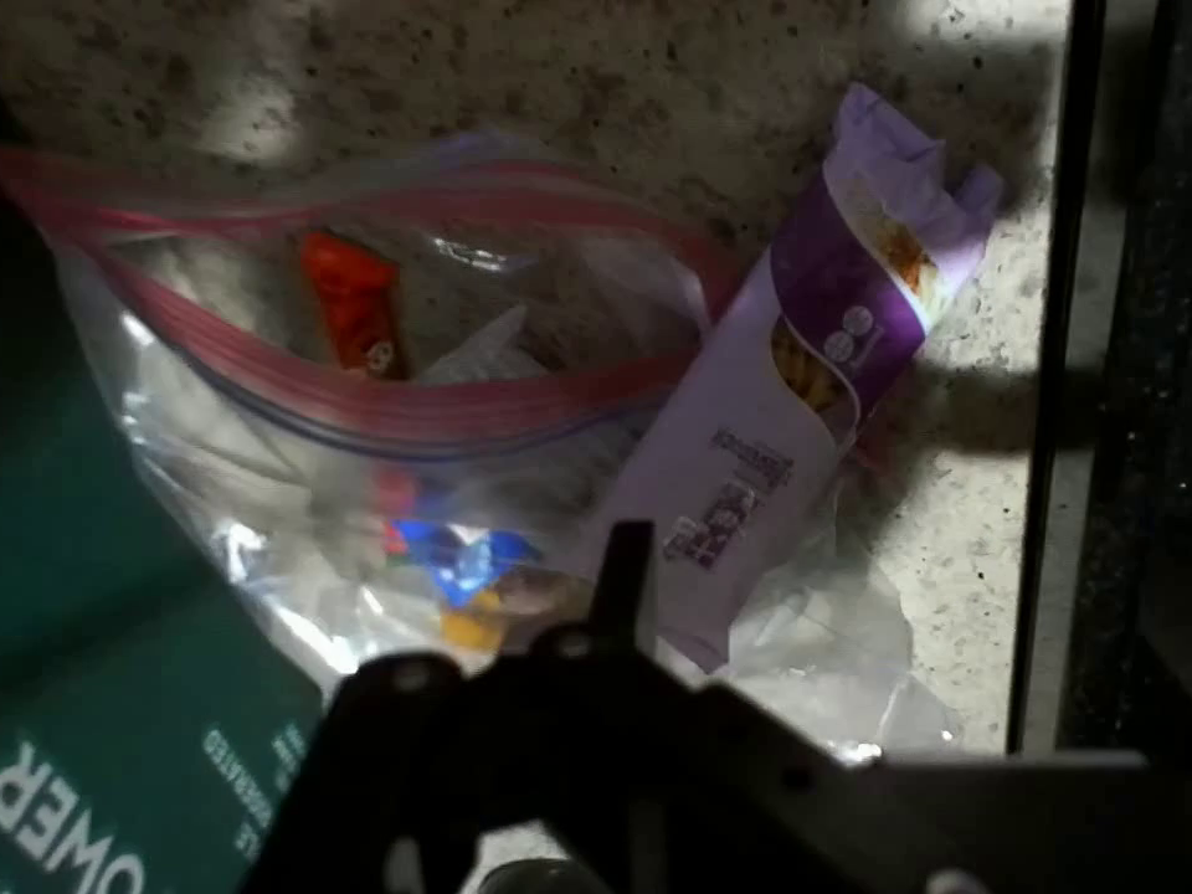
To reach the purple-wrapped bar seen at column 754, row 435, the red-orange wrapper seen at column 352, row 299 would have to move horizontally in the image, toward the right.
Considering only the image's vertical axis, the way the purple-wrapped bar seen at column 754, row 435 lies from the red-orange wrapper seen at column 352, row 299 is down.
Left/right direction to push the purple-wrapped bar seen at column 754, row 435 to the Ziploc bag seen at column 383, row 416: left.
